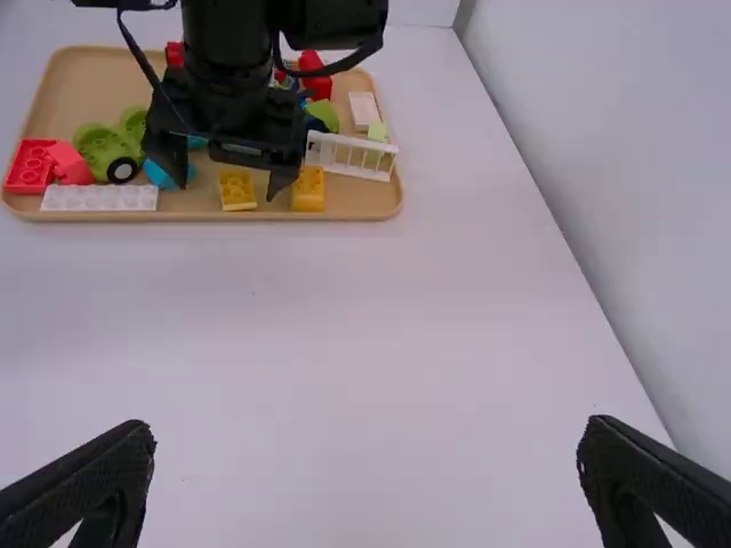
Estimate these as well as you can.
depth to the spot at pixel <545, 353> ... 41.9 cm
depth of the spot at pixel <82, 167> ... 40.6 cm
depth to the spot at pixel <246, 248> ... 42.3 cm
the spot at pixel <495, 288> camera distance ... 45.1 cm
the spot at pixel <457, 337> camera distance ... 41.1 cm
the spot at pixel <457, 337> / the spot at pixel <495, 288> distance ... 7.5 cm
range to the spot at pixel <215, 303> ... 38.7 cm
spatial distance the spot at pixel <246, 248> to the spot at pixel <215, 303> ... 6.4 cm
